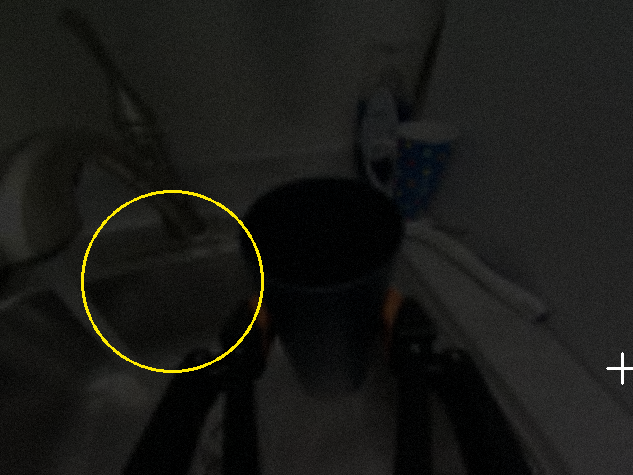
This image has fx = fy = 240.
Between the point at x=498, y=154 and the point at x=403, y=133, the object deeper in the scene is the point at x=403, y=133.
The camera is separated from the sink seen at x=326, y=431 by 37 cm.
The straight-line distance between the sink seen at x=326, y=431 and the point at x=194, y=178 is 47 cm.
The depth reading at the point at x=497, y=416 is 9 cm.
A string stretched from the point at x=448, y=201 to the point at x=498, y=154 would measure 10 cm.
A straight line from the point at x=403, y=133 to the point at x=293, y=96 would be 19 cm long.
